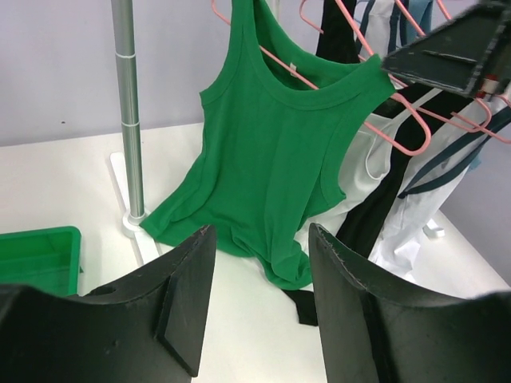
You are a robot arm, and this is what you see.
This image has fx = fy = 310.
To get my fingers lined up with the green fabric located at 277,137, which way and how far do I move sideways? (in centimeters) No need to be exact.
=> Something like 2 cm to the right.
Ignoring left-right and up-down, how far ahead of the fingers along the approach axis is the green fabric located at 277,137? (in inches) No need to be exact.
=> Close to 11 in.
